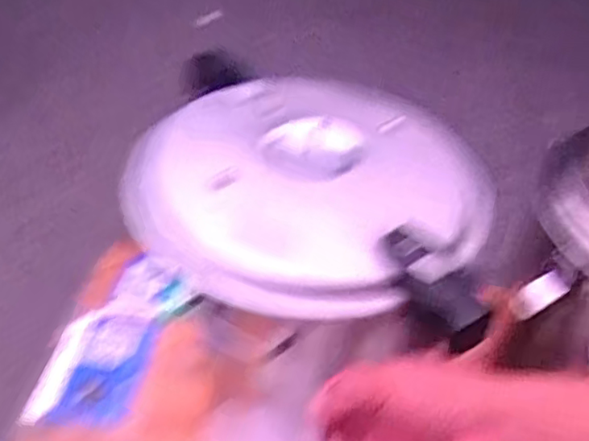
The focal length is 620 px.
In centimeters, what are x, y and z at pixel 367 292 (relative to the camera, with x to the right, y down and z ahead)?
(6.0, 5.9, 50.5)

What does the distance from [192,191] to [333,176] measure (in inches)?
5.19

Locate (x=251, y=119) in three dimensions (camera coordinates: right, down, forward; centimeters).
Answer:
(-4.3, -10.3, 62.9)

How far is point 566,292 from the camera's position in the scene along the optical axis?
1.840 ft

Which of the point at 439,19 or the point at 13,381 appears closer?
the point at 439,19

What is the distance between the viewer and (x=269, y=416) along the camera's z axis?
59.6cm

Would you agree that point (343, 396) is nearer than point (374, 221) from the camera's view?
Yes

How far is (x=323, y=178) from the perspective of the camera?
578 mm

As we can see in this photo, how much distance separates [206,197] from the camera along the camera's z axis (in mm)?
558

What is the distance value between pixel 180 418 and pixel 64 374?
0.565 ft

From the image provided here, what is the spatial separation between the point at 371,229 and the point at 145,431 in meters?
0.404

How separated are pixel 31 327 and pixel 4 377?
170 mm

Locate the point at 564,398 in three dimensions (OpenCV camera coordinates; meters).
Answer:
(0.164, 0.108, 0.373)

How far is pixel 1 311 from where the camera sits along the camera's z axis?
178.5 cm

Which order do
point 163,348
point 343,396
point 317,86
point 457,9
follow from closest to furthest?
point 343,396, point 457,9, point 317,86, point 163,348

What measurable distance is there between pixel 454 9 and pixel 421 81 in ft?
0.613

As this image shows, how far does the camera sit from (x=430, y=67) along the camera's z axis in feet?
2.272

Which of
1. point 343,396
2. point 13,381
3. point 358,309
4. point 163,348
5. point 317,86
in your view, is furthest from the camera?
point 13,381

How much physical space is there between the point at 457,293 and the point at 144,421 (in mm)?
459

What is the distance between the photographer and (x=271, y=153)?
1.906 ft

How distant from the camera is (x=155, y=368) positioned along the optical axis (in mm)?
822

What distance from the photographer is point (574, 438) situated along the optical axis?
0.372 metres

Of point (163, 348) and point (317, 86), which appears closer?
point (317, 86)
